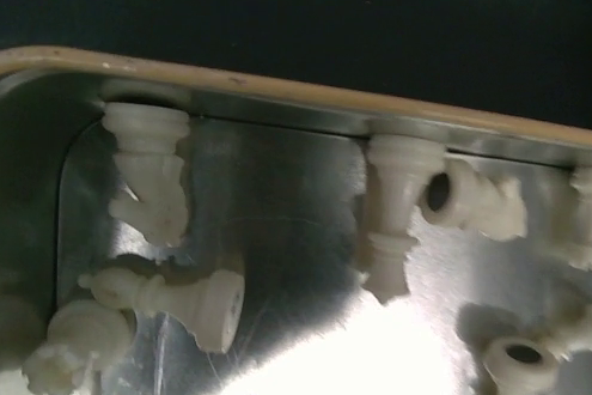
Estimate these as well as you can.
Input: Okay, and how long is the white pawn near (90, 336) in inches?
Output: roughly 0.9 inches
